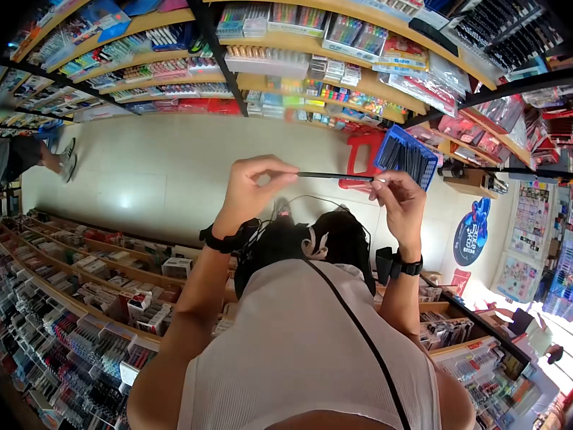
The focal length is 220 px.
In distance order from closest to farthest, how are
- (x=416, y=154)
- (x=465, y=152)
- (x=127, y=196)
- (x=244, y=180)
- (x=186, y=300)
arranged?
1. (x=244, y=180)
2. (x=186, y=300)
3. (x=416, y=154)
4. (x=465, y=152)
5. (x=127, y=196)

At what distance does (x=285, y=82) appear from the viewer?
2.881 feet

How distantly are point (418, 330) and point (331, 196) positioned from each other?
1.199 meters

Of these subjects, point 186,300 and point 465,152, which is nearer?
point 186,300

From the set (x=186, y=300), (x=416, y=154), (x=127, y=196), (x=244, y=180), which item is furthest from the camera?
(x=127, y=196)

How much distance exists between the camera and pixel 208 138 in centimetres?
130.9

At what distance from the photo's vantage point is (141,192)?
4.615 ft

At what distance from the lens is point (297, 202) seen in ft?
4.700

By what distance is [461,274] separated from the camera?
69.48 inches

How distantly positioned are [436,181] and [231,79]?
1.640 metres

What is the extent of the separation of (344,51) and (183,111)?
1.074 metres

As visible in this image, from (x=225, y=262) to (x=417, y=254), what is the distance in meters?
0.334

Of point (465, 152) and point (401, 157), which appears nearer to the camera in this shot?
point (401, 157)

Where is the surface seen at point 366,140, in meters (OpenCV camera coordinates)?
(0.496, -0.472, 1.263)

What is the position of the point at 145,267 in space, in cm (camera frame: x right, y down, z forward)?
(-85.2, 29.8, 110.2)

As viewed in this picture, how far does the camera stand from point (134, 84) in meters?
0.793

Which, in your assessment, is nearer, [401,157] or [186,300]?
[186,300]

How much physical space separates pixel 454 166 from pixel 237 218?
1.708 m

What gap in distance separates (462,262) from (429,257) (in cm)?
57.1

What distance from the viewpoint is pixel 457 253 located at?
1.697 meters

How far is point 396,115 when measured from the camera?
3.065ft

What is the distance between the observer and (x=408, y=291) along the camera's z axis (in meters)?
0.336

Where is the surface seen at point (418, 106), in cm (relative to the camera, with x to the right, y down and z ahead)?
(56.1, -48.1, 74.9)
